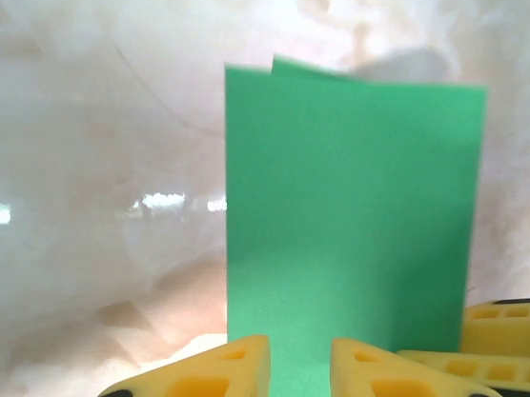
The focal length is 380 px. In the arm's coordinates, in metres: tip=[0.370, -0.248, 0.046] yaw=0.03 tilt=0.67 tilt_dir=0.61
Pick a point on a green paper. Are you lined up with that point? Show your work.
Green paper: pixel (353, 175)
Spot straight below the gripper: (249, 316)
Gap right in the image ≈ 0.032 m
Gap up in the image ≈ 0.045 m
Image right, in the arm's axes = (cos(yaw), sin(yaw)) = (cos(0.03), sin(0.03)) = (1.000, 0.030)
Image up, in the arm's axes = (-sin(yaw), cos(yaw)) = (-0.030, 1.000)
Move = gap right * image right + gap up * image up = 0.032 * (1.000, 0.030) + 0.045 * (-0.030, 1.000) = (0.031, 0.046) m
Target = tip + move = (0.370, -0.248) + (0.031, 0.046) = (0.401, -0.202) m
Distance to move = sqrt(0.031^2 + 0.046^2) = 0.055 m
Lined up (within 0.02 m)? 0.055 >= 0.02, so no
